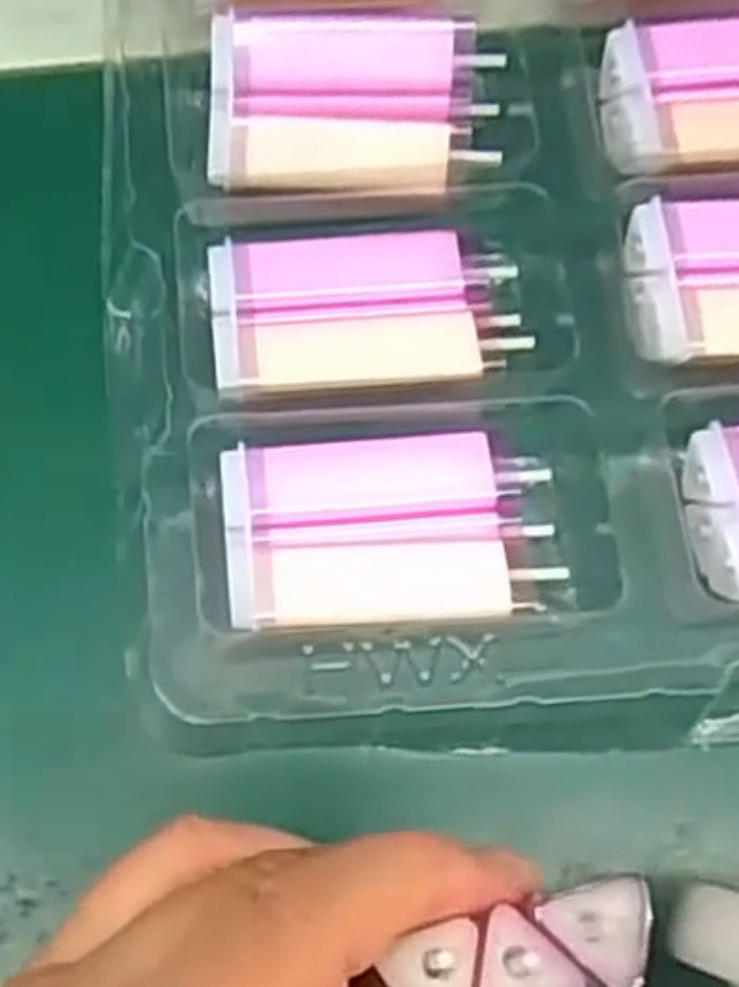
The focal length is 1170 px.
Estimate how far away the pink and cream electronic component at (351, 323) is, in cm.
26.3
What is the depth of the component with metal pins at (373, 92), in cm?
28.4
